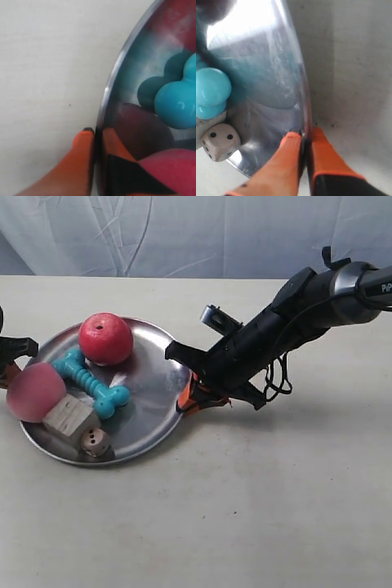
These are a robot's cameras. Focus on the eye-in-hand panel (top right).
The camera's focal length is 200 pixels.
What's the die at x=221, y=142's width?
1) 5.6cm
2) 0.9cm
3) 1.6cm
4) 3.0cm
4
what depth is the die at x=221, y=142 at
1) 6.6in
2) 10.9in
1
